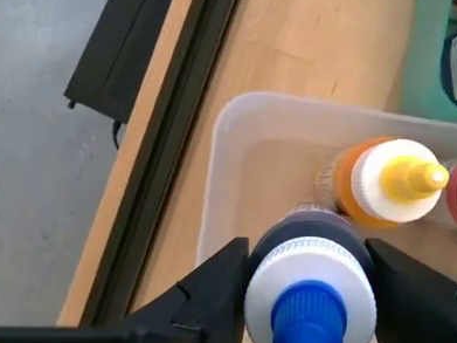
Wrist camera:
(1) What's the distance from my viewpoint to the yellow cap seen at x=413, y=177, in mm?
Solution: 107 millimetres
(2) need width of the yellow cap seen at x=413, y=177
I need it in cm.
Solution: 1.3 centimetres
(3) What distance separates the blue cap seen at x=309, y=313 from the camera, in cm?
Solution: 7.1 centimetres
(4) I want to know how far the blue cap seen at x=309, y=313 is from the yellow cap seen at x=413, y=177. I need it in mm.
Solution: 56 millimetres
